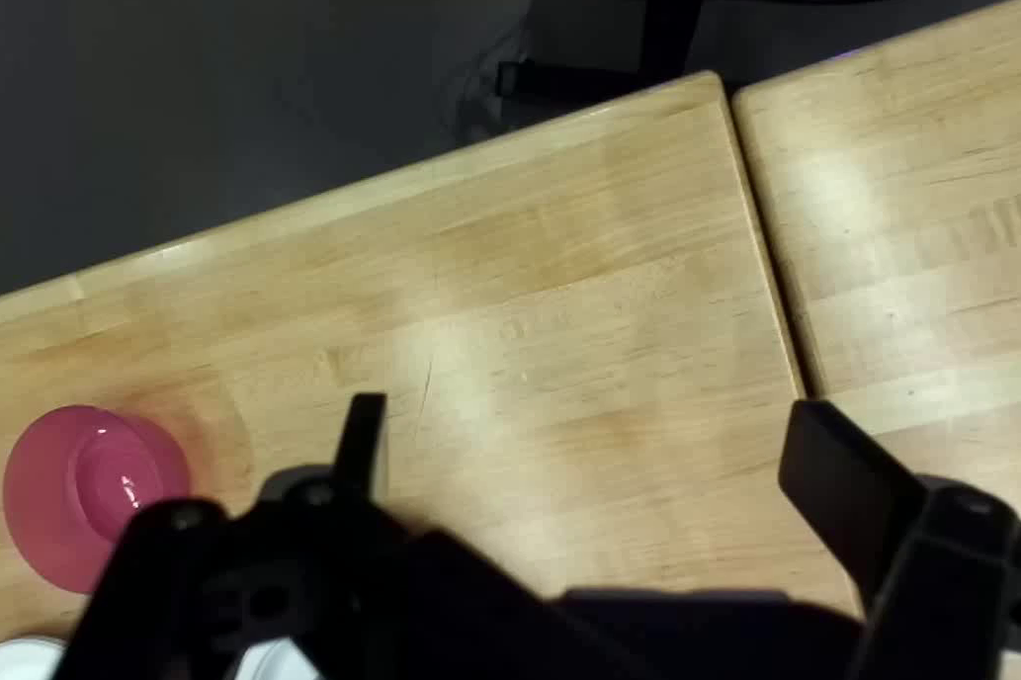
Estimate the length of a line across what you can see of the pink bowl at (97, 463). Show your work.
Actual span ≈ 11.8 cm
Edges: (18, 550), (146, 421)
Span in pixels = √((146 − 18)² + (550 − 421)²) = 182 px
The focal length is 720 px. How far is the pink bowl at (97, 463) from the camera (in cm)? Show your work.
Distance = focal length × actual span / span in pixels = 720 × 11.8 / 182 = 46.7 cm
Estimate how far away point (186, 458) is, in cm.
48.6
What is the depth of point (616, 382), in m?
0.427
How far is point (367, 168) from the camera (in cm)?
130.8
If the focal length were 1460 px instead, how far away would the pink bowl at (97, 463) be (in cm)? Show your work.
Distance = focal length × actual span / span in pixels = 1460 × 11.8 / 182 = 94.7 cm
